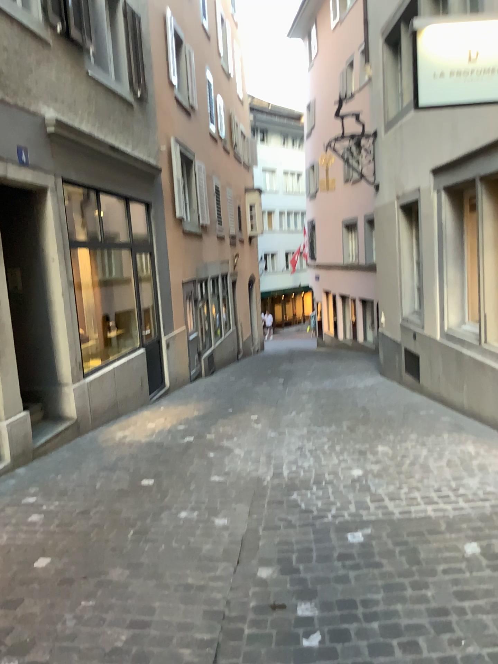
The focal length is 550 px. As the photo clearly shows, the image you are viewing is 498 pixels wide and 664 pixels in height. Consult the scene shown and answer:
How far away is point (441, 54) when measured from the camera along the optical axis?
376cm

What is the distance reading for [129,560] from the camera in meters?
2.84

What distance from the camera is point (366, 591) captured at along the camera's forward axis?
242cm

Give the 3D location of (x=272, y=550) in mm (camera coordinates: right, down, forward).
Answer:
(129, 1185, 2889)

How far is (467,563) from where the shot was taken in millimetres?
2588

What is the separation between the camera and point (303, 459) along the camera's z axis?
447 centimetres

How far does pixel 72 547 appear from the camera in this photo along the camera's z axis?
301cm

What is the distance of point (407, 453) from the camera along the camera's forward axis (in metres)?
4.37

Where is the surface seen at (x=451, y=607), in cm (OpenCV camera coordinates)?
(83, 115, 225)

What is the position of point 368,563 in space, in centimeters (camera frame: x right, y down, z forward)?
(58, 116, 266)

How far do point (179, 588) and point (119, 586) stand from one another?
29cm

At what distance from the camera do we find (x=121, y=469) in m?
4.36

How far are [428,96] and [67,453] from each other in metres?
4.15

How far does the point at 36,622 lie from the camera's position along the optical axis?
7.54ft

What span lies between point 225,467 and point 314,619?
7.12ft
